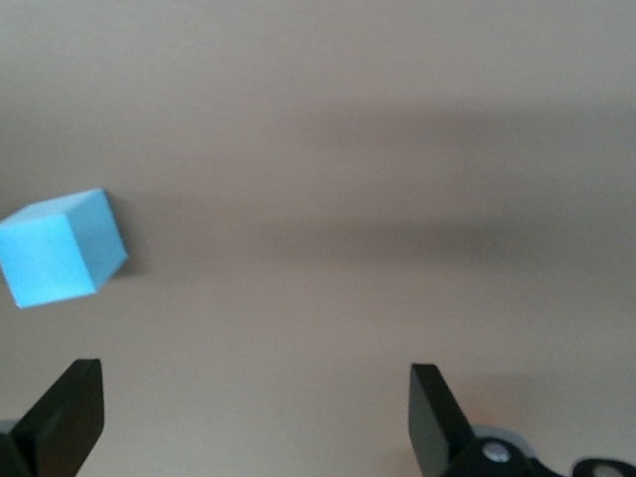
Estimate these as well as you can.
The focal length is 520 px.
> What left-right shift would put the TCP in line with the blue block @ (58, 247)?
14.8 cm to the left
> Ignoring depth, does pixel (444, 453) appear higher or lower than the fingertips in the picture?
lower
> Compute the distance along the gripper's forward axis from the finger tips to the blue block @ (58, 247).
about 19.1 cm
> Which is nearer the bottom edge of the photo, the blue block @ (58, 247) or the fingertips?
the fingertips
